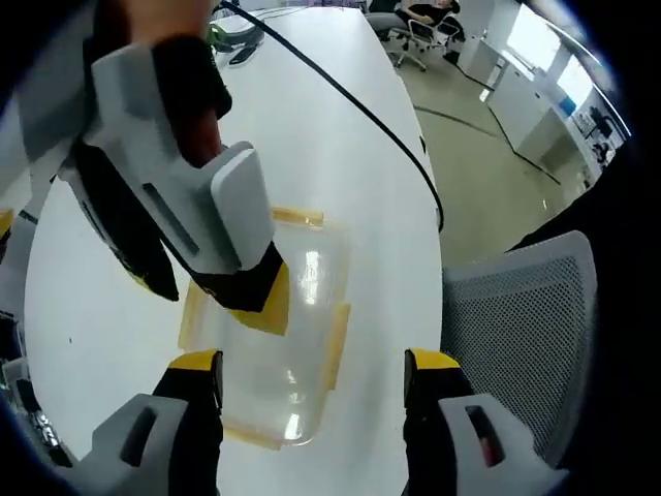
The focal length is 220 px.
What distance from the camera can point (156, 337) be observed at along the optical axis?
0.190 meters

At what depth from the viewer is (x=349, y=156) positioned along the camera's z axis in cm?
26.6

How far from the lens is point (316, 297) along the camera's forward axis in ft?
0.699

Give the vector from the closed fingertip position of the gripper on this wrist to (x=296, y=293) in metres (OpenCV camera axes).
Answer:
(-0.024, -0.007, 0.089)

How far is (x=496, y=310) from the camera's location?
0.173m

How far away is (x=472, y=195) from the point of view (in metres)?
1.199

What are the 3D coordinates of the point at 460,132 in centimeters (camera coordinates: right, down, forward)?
(115.0, -98.9, 138.0)

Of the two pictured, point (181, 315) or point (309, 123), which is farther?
point (309, 123)

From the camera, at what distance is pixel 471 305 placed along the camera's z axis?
0.204 m

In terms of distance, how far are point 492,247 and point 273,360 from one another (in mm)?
1455

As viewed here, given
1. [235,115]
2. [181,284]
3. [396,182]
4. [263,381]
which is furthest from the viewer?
[235,115]

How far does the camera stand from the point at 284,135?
0.275 meters

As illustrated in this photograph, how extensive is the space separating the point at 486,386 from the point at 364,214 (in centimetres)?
25.7

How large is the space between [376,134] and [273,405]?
36.4 centimetres

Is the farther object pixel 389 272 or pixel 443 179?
pixel 443 179

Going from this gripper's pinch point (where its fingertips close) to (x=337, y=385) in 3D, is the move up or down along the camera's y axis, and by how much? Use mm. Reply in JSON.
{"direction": "down", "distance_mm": 83}

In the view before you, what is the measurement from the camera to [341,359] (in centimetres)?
19.5

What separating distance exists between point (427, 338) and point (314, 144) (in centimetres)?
27.5

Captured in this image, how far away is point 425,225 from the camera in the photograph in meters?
0.241

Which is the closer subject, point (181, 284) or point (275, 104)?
point (181, 284)

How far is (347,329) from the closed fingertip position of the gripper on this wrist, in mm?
89

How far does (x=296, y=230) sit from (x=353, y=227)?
0.061 meters

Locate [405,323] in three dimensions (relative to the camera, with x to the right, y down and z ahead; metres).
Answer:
(0.085, 0.076, 0.207)

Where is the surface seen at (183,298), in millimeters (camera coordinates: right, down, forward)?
(-158, 54, 206)

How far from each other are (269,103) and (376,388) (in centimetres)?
42.7

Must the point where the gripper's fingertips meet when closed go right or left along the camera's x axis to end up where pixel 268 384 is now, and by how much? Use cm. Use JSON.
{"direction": "left", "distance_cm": 5.3}

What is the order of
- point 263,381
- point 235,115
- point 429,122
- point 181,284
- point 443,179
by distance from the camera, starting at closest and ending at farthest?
point 263,381 → point 181,284 → point 235,115 → point 443,179 → point 429,122
